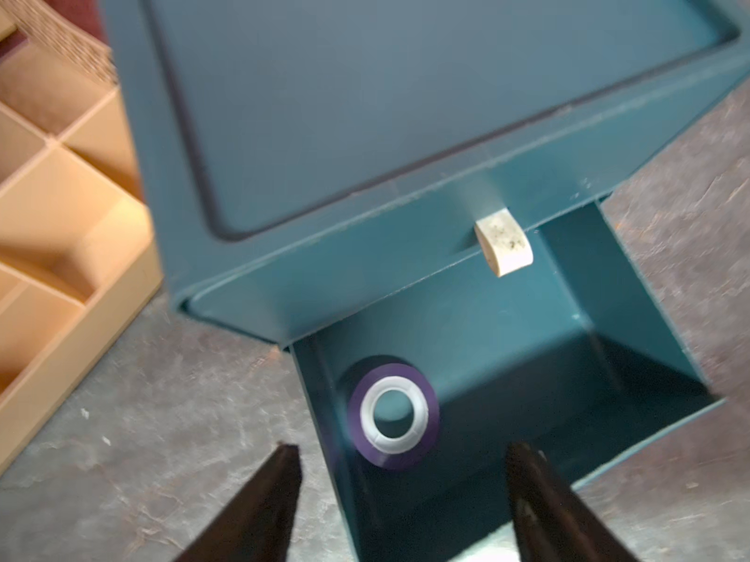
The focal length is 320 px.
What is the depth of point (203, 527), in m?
0.240
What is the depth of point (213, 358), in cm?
27.6
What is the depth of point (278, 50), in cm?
8.9
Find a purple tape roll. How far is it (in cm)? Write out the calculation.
Position in the image: (395, 453)
Edges: (358, 383), (430, 449)
Span in the image = sqrt((430 - 358)**2 + (449 - 383)**2) = 98 px
True span ~ 5.7 cm
Depth = focal length * true span / span in the image = 320 * 5.7 / 98 = 18.6 cm
